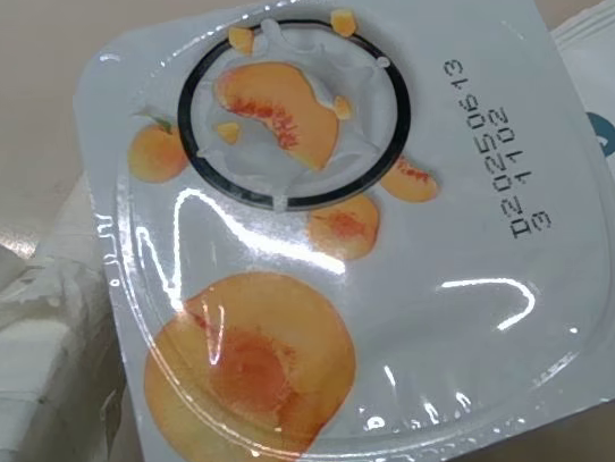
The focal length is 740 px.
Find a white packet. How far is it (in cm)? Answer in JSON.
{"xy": [388, 303], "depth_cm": 8.1}
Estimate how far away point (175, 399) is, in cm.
7.7
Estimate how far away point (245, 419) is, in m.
0.076
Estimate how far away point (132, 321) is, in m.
0.080
